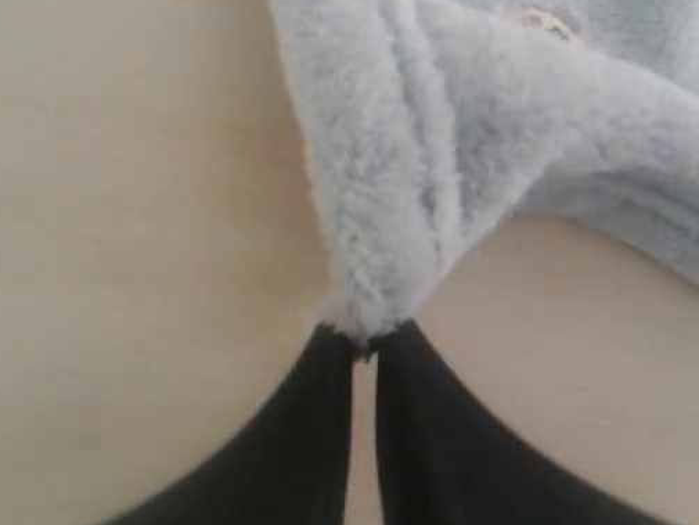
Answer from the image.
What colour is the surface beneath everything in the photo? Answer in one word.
Tan

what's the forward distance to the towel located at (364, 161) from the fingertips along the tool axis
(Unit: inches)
1.3

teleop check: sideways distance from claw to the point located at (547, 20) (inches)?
right 1.6

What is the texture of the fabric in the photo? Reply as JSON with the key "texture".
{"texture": "fuzzy"}

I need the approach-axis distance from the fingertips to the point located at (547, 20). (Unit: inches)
2.5

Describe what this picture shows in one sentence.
A dark two-fingered gripper is pinching the corner of a fuzzy, light grey cloth above a pale tan surface.

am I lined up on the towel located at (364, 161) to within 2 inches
yes

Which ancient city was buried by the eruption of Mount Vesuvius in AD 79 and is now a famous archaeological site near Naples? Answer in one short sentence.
The city was Pompeii.

